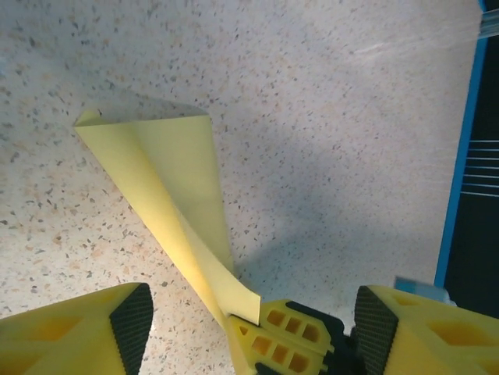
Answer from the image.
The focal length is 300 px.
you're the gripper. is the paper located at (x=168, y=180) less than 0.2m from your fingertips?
Yep
